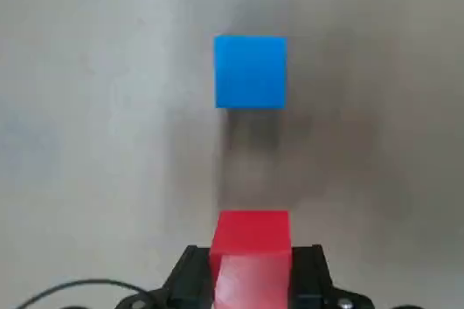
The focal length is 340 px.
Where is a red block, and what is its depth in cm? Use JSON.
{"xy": [251, 246], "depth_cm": 13.2}
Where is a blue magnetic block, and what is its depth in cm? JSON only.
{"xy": [251, 63], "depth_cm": 16.8}
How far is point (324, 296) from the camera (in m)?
0.11
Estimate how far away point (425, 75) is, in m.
0.21
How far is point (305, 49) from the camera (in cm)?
20.1
